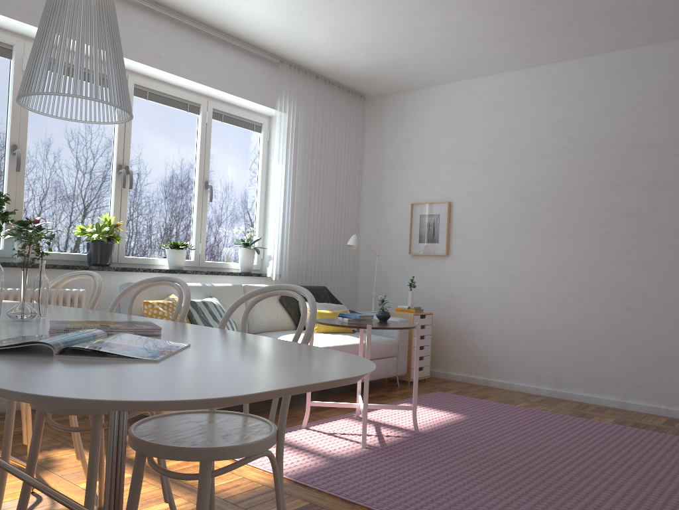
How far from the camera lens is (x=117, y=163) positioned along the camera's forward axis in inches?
175

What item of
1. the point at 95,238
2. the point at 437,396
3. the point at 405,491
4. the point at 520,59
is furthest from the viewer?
the point at 520,59

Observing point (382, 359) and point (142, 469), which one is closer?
point (142, 469)

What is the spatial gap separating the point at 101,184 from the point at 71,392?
12.8 ft

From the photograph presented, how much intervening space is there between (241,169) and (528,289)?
9.26 feet

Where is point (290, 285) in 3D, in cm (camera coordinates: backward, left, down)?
(-187, 16, 6)

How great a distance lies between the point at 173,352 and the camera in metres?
1.25

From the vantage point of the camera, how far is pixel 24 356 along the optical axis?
1.12m

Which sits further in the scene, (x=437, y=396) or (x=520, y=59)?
(x=520, y=59)

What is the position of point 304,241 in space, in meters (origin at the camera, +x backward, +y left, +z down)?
(-5.65, 0.34, -0.23)

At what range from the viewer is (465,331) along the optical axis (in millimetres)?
5601

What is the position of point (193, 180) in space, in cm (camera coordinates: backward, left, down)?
(-505, 125, -72)

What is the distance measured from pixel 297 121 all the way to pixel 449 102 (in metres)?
1.53

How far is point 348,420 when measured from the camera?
3.85m

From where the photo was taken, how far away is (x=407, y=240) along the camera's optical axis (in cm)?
606

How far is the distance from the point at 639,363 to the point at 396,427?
7.29ft

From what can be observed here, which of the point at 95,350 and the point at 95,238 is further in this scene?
the point at 95,238

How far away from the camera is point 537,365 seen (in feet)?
16.9

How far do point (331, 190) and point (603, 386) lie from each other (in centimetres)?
306

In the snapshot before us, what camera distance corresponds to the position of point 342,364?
1.23m

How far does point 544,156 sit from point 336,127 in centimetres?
206

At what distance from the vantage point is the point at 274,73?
17.7 ft

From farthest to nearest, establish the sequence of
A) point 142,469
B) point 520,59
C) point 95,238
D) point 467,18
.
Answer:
point 520,59, point 467,18, point 95,238, point 142,469
